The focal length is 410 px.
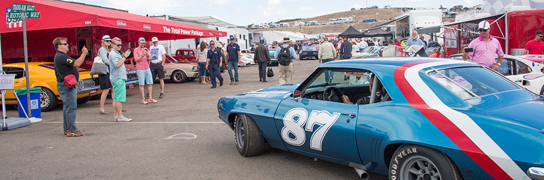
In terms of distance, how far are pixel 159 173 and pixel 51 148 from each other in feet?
7.64

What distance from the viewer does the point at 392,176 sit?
130 inches

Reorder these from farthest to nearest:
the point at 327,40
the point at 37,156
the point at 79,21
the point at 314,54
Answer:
the point at 314,54
the point at 327,40
the point at 79,21
the point at 37,156

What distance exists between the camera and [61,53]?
645 centimetres

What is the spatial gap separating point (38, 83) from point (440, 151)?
9.06 meters

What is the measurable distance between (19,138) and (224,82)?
9166 mm

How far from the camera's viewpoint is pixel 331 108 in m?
3.89

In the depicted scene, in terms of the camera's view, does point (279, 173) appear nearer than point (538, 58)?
Yes

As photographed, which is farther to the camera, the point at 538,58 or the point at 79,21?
the point at 79,21

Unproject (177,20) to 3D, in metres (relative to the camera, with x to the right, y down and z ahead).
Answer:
(-5.90, -4.33, 25.64)

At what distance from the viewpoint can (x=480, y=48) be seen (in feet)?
23.8

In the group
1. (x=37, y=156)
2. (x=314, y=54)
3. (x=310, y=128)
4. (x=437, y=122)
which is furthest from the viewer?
(x=314, y=54)

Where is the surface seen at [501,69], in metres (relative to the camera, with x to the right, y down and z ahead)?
(4.34, -0.39, 7.77)

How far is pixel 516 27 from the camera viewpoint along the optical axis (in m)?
12.3

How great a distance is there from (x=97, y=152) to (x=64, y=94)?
150 cm

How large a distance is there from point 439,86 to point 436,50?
1382 centimetres

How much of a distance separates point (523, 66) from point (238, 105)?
5696mm

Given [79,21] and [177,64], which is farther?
[177,64]

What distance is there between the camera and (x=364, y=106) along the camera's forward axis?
363 centimetres

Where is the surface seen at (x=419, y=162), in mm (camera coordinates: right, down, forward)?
(1118, 553, 3121)

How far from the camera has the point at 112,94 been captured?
881 cm

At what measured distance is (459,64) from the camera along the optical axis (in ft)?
12.5

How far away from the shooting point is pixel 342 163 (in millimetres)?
3879
